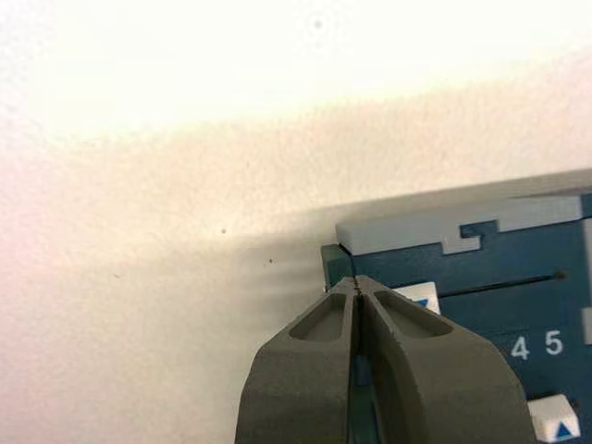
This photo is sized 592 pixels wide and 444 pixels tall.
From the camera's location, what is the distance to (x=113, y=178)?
0.255 m

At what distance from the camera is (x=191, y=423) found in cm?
25.6

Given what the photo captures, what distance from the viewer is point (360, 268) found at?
0.532ft

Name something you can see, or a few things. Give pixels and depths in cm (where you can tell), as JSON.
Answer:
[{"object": "track", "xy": [503, 282], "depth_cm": 16.0}, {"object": "knob", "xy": [422, 298]}]

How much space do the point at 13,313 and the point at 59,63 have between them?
0.155m

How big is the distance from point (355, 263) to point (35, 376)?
0.222 meters

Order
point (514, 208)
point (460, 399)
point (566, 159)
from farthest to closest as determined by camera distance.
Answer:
point (566, 159) > point (514, 208) > point (460, 399)

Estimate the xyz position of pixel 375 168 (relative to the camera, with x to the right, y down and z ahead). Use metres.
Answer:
(0.050, -0.033, 0.249)

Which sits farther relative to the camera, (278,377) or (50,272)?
(50,272)

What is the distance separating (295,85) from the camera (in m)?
0.249

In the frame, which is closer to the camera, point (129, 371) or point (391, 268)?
point (391, 268)

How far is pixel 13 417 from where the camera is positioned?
0.259 m

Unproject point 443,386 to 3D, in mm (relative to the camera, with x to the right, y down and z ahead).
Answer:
(26, 29, 69)

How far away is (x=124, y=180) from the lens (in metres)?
0.254

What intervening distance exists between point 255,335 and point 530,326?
0.516ft

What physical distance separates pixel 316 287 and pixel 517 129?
0.163 meters

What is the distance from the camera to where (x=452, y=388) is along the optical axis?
0.069 m

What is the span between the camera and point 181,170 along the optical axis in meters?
0.253
